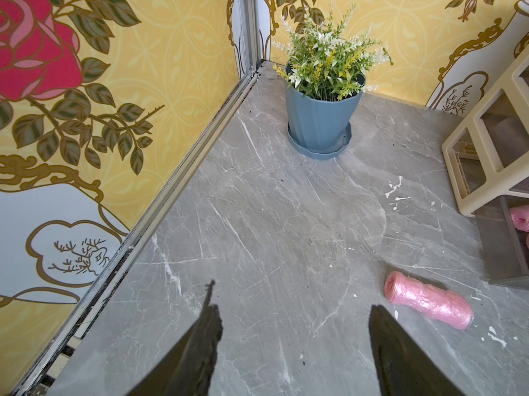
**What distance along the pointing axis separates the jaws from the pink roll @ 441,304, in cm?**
13.4 centimeters.

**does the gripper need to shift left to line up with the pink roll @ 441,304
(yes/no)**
No.

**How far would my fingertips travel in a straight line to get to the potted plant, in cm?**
30.4 centimeters.

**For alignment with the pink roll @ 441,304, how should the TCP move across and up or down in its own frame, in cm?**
Right 19.4 centimeters, then down 16.5 centimeters.

